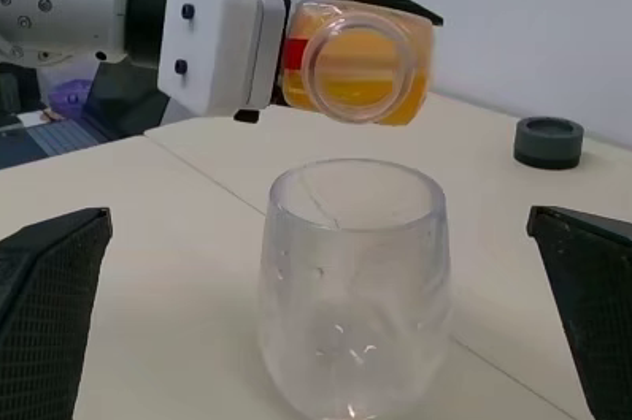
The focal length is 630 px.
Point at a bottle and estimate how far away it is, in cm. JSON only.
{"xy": [354, 64], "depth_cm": 22.9}
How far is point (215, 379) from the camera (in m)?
0.374
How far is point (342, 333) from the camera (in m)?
0.207
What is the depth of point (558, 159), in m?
0.609
